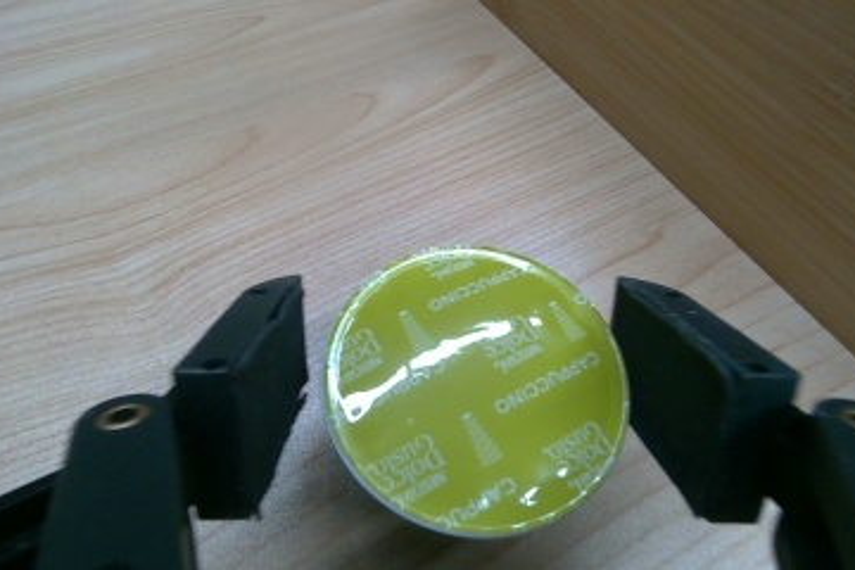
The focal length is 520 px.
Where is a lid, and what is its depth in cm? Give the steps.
Location: (478, 397)
Endpoints: (326, 391), (625, 391)
Apparent span = 625 - 326 = 299 px
Physical span ≈ 4.5 cm
Distance from the camera = focal length * physical span / apparent span = 520 * 4.5 / 299 = 7.8 cm
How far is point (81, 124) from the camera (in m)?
0.170
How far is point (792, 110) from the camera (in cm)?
12.3
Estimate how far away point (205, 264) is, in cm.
14.3
